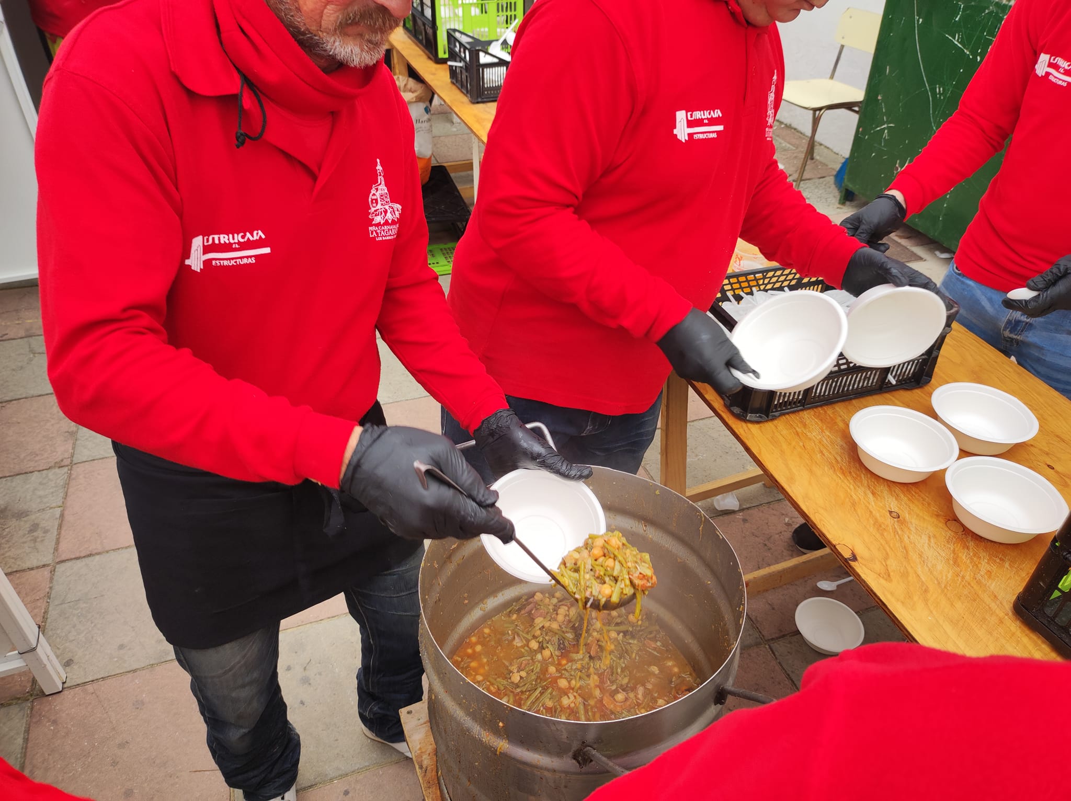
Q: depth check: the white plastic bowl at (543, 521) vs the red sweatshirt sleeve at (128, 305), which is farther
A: white plastic bowl
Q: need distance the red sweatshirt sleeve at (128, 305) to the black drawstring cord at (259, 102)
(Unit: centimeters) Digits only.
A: 25
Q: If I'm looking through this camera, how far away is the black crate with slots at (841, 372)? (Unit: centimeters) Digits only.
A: 145
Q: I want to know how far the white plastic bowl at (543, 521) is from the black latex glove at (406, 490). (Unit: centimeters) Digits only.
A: 31
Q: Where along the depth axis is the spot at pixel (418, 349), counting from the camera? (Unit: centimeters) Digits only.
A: 129
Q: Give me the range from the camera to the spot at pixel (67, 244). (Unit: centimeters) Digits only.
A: 87
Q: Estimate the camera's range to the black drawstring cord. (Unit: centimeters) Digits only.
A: 95
